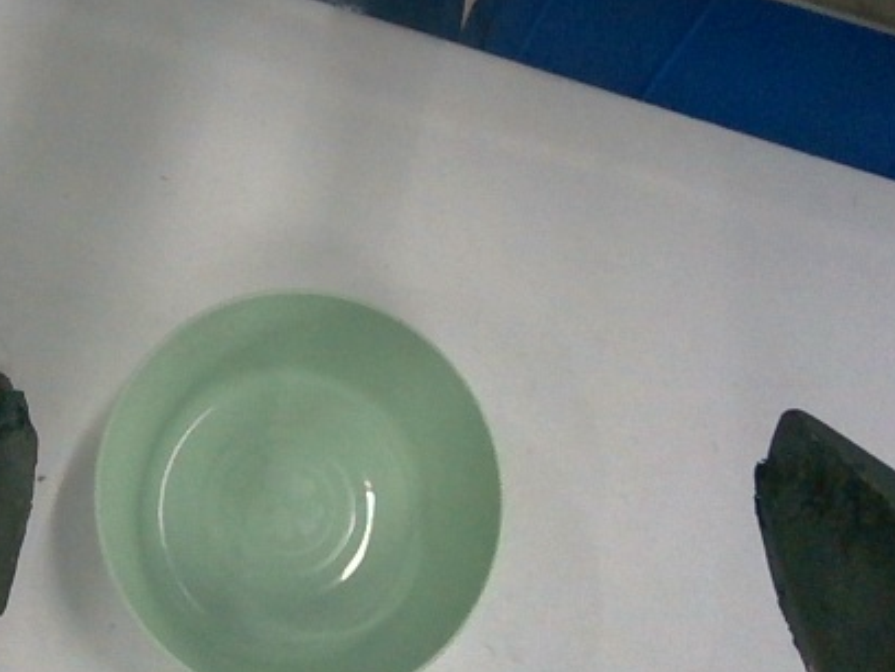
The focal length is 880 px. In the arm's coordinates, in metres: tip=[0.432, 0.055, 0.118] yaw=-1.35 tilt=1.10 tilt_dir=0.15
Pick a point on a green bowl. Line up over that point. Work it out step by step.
Green bowl: at (299, 497)
Where the gripper would land: (256, 642)
Gap right in the image ≈ 0.012 m
Gap up in the image ≈ 0.045 m
Image right, in the arm's axes = (cos(yaw), sin(yaw)) = (cos(-1.35), sin(-1.35)) = (0.219, -0.976)
Image up, in the arm's axes = (-sin(yaw), cos(yaw)) = (0.976, 0.219)
Move = gap right × image right + gap up × image up = 0.012 × (0.219, -0.976) + 0.045 × (0.976, 0.219) = (0.047, -0.002) m
Target = tip + move = (0.432, 0.055) + (0.047, -0.002) = (0.479, 0.053) m
Length of the move = √(0.047² + (-0.002)²) = 0.047 m
Already lined up (within 0.02 m)? 0.047 ≥ 0.02, so no
